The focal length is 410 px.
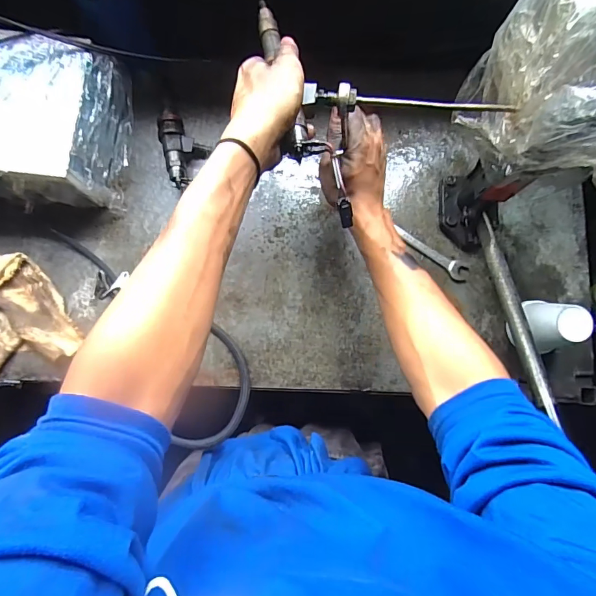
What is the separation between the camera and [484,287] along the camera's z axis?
1.993 ft

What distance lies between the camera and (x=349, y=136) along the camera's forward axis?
0.45 meters

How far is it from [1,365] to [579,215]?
2.867 feet

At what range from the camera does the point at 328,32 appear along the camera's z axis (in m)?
0.63

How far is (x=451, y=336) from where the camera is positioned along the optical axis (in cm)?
39.5

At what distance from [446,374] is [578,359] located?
0.34 meters

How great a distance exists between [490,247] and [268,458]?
15.73 inches

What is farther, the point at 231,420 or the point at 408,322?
the point at 231,420

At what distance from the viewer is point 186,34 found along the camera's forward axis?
57.0 cm

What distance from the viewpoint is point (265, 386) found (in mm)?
585

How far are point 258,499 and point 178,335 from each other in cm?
21.5

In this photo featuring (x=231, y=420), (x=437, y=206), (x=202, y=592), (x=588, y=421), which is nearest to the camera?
(x=202, y=592)

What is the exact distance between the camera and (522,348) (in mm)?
473

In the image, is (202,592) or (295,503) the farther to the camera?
(295,503)

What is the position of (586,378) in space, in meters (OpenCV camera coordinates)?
(0.418, 0.117, 0.588)

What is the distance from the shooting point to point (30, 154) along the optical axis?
1.632 ft

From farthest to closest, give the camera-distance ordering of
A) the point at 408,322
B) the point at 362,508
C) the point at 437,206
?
1. the point at 437,206
2. the point at 408,322
3. the point at 362,508

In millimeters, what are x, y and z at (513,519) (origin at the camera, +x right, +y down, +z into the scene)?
(132, 136, 249)

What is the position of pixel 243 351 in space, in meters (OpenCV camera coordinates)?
(-0.079, 0.077, 0.588)

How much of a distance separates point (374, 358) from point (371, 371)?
0.02m

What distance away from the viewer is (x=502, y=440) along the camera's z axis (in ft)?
0.93

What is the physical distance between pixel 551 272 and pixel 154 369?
591mm
